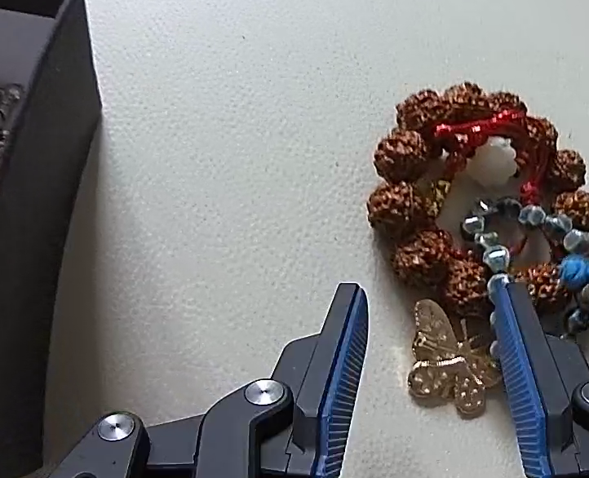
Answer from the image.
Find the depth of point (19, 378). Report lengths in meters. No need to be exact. 0.11 metres
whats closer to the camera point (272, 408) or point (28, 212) point (272, 408)
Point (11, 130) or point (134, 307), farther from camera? point (134, 307)
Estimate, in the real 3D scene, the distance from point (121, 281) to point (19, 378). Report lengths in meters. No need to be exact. 0.05 metres
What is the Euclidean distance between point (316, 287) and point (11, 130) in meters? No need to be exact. 0.10 metres
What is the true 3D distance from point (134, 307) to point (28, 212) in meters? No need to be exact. 0.05 metres
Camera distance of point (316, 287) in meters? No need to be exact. 0.15 metres
